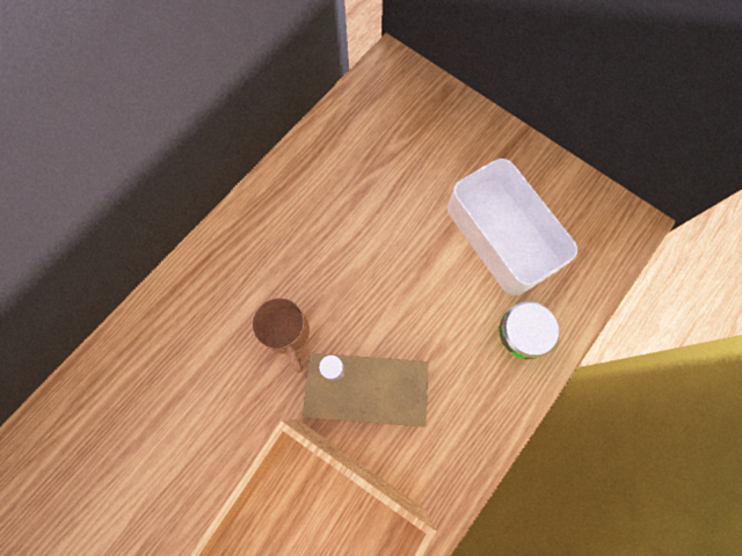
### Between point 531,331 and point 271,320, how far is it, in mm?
397 mm

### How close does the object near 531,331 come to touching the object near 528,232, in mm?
18 mm

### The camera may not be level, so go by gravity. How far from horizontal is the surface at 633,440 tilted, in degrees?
90°

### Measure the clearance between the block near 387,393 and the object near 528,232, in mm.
173 mm

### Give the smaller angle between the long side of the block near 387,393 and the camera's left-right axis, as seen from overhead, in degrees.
4°

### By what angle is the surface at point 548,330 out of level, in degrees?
0°

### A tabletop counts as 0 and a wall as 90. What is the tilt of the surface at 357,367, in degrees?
0°

